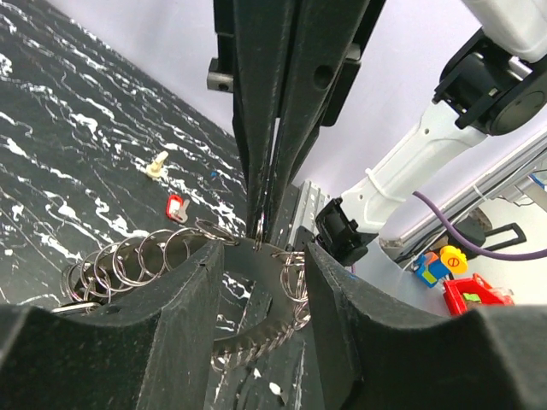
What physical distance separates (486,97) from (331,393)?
381 mm

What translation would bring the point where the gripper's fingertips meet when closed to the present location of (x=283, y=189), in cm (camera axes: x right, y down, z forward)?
(0.9, -2.7, 0.7)

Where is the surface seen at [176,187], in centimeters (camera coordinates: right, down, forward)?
(-14.5, -3.2, 53.7)

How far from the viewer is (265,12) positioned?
12.3 cm

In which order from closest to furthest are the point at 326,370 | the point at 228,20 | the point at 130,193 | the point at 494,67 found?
the point at 326,370 → the point at 228,20 → the point at 494,67 → the point at 130,193

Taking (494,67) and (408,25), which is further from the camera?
(408,25)

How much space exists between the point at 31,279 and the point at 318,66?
1.113 feet

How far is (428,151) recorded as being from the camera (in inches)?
16.02

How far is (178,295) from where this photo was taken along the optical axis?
0.277 ft

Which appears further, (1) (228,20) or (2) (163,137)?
(2) (163,137)

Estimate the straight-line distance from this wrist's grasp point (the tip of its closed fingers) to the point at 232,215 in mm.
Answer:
429

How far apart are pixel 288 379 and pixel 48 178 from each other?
392 millimetres

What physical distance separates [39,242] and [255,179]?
31.3cm

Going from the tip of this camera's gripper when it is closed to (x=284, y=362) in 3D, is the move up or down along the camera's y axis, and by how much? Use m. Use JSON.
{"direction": "down", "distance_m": 0.185}

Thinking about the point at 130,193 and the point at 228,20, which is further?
the point at 130,193

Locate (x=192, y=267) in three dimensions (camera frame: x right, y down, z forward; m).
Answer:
(-0.024, 0.019, 0.106)

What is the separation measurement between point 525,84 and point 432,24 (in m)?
0.347

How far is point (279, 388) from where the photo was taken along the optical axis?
1.337 ft

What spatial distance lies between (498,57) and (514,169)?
42.4cm

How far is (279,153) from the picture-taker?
0.490 ft

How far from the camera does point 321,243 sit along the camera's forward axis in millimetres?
541

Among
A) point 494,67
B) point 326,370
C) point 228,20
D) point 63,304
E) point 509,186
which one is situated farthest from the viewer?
point 509,186

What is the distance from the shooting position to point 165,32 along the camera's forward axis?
0.704 metres

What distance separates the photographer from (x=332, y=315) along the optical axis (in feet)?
0.260

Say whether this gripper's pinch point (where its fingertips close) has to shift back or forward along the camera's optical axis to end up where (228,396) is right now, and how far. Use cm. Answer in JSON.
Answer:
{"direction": "forward", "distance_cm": 21.7}

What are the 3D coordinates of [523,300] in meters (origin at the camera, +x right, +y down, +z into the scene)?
(1.896, 0.685, 2.445)

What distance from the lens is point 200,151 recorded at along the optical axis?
64.7 cm
